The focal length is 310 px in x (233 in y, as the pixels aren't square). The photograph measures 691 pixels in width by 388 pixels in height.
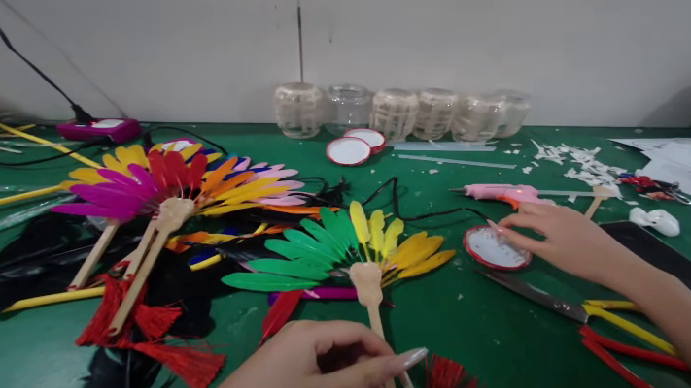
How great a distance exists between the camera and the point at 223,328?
0.28 meters

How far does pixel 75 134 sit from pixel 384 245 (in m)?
0.54

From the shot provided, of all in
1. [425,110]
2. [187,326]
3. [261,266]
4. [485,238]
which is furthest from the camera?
[425,110]

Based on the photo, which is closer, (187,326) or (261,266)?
(187,326)

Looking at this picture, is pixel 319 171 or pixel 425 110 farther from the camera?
pixel 425 110

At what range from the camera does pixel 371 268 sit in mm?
306

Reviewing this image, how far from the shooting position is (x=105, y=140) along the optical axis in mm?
518

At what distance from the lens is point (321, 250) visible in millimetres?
330

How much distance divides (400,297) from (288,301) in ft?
0.33

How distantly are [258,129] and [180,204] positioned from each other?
11.95 inches

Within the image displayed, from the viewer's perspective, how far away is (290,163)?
1.602 feet

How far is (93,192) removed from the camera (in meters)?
0.35

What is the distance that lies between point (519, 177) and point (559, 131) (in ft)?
1.11

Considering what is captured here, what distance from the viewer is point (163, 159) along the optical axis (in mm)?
395

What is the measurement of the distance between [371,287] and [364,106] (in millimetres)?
404

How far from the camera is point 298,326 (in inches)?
8.22

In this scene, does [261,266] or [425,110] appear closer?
[261,266]

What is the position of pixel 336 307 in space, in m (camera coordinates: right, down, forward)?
(-0.006, 0.131, 0.297)

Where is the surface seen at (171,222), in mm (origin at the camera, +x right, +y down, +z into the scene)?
(-175, 35, 336)

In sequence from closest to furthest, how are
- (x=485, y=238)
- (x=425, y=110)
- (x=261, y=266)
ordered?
(x=261, y=266), (x=485, y=238), (x=425, y=110)

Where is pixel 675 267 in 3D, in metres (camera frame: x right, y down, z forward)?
(0.371, 0.107, 0.332)

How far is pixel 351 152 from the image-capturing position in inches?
19.37

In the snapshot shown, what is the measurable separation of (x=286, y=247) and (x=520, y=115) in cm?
54.6
